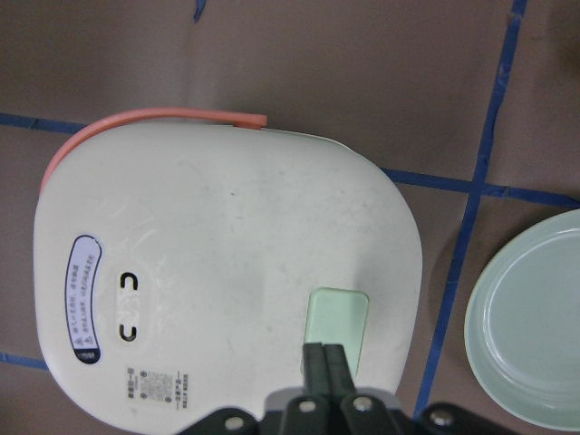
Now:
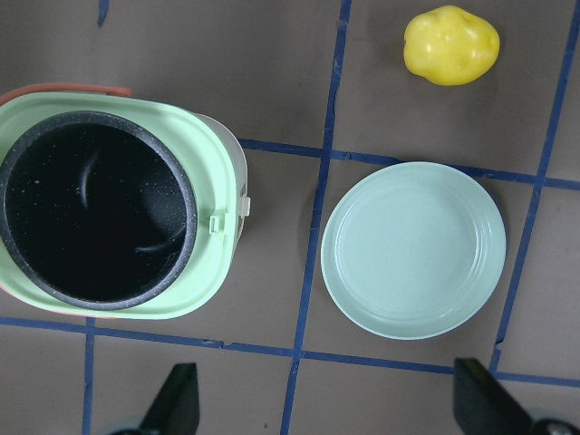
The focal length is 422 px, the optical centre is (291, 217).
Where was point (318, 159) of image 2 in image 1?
[465, 195]
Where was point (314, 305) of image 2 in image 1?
[442, 376]
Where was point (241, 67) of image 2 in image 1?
[374, 74]
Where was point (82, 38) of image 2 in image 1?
[174, 35]
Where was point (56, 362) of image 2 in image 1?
hidden
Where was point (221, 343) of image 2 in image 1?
hidden
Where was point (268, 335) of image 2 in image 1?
hidden
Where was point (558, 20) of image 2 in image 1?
out of view
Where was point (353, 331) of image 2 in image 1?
[490, 409]
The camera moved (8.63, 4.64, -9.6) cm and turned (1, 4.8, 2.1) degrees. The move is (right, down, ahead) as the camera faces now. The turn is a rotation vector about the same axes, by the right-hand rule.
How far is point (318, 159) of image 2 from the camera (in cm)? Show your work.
In image 1: (465, 195)
Lens distortion: small
Corrected for the turn = (465, 195) rotated by (-1, -4.8, -2.1) degrees = (424, 197)
Disparity in x = 424 - 318 = 106 px
Pixels from centre = 424 - 291 = 133 px
Depth = (focal length * move right - pixels from centre * move ahead) / disparity = (422 * 8.63 - 133 * (-9.6)) / 106 = (3641.86 - (-1276.8)) / 106 = 4918.66 / 106 = 46.4 cm
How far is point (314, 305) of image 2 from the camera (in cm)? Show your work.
In image 1: (442, 376)
Lens distortion: small
Corrected for the turn = (442, 376) rotated by (-1, -4.8, -2.1) degrees = (410, 375)
Disparity in x = 410 - 314 = 96 px
Pixels from centre = 410 - 291 = 119 px
Depth = (focal length * move right - pixels from centre * move ahead) / disparity = (422 * 8.63 - 119 * (-9.6)) / 96 = (3641.86 - (-1142.4)) / 96 = 4784.26 / 96 = 49.8 cm
